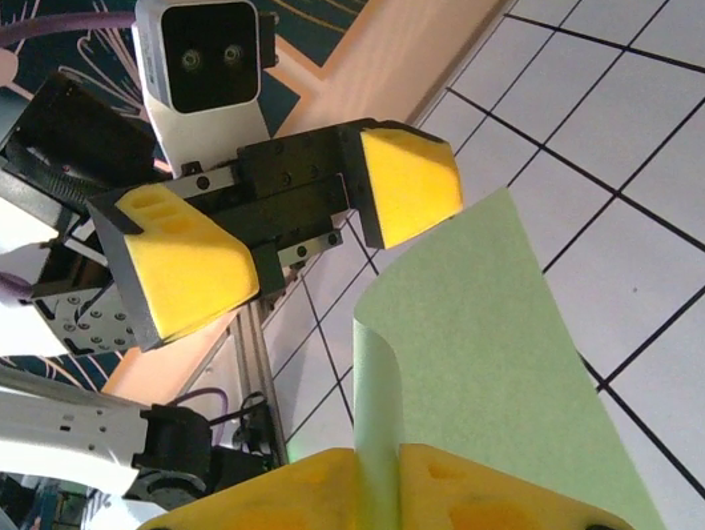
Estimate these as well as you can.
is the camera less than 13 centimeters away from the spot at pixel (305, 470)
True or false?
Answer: true
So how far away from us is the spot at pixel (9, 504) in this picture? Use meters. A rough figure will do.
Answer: 3.05
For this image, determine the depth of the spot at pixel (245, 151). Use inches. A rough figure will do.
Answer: 9
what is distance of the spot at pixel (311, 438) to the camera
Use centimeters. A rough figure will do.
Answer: 54
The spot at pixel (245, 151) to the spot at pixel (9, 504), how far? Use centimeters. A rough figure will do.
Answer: 372
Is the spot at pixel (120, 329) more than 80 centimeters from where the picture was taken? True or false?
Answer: false
